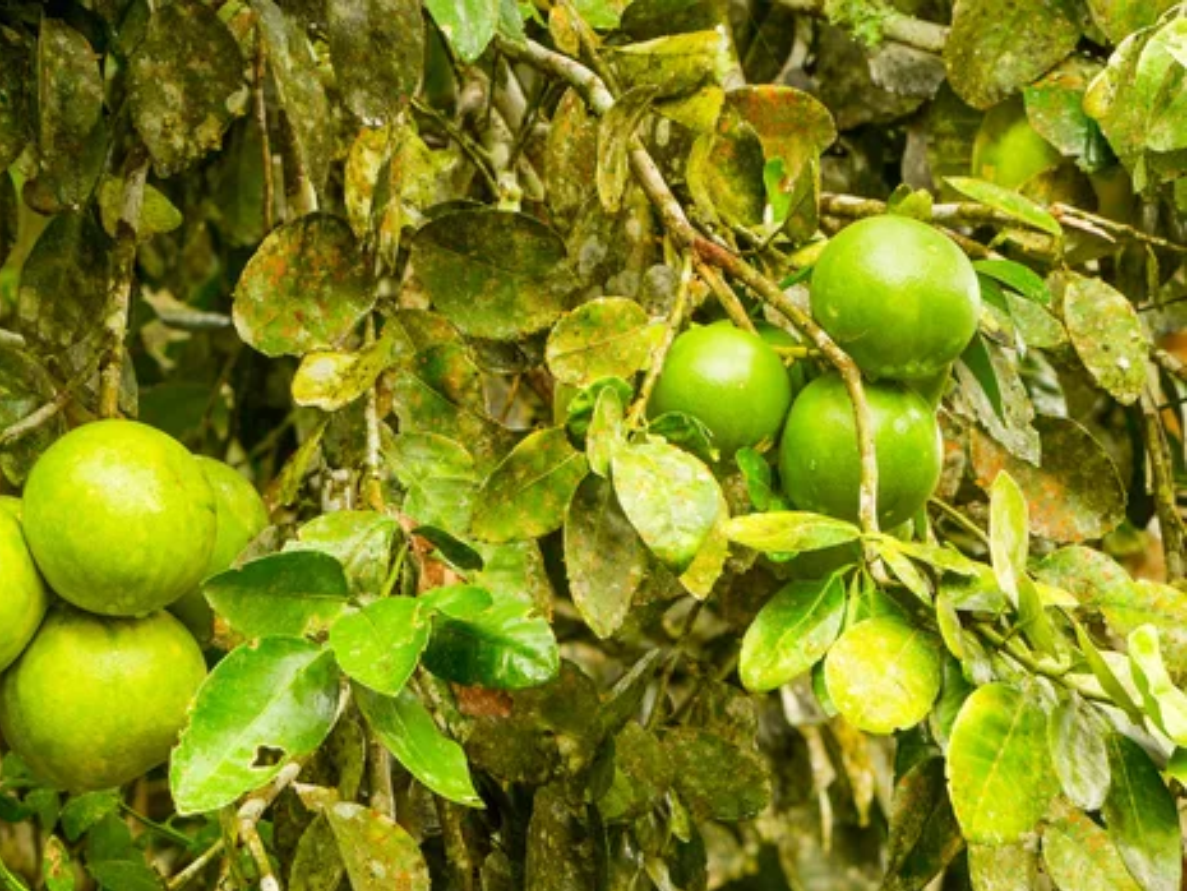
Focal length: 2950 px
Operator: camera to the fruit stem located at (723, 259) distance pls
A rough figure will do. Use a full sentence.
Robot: The distance between the lens and the fruit stem located at (723, 259) is 1.2 meters.
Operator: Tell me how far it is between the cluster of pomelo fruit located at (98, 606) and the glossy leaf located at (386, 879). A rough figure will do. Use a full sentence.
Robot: From the cluster of pomelo fruit located at (98, 606) to the glossy leaf located at (386, 879) it is 0.2 meters.
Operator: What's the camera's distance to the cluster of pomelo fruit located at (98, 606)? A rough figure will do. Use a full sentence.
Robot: The cluster of pomelo fruit located at (98, 606) appears at a camera distance of 1.2 meters.
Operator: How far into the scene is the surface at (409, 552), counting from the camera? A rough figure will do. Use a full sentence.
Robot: The distance from the camera to the surface at (409, 552) comes out to 1.2 meters.
